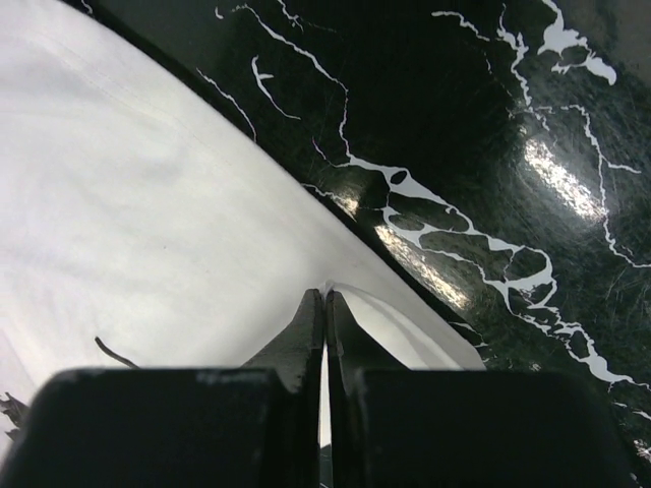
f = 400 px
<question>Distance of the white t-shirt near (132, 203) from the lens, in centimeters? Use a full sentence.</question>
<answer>The white t-shirt near (132, 203) appears at a camera distance of 20.4 centimeters.</answer>
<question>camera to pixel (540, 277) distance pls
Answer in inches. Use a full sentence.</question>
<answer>Looking through the camera, pixel (540, 277) is about 6.3 inches away.</answer>
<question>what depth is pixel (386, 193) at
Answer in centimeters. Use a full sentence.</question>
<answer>In this image, the depth of pixel (386, 193) is roughly 16.1 centimeters.</answer>
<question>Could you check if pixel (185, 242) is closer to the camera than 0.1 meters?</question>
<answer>Nope</answer>
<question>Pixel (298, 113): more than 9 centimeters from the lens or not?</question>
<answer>Yep</answer>
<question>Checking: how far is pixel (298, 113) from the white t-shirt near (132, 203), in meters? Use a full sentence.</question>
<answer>The 3D distance between pixel (298, 113) and the white t-shirt near (132, 203) comes to 0.106 meters.</answer>
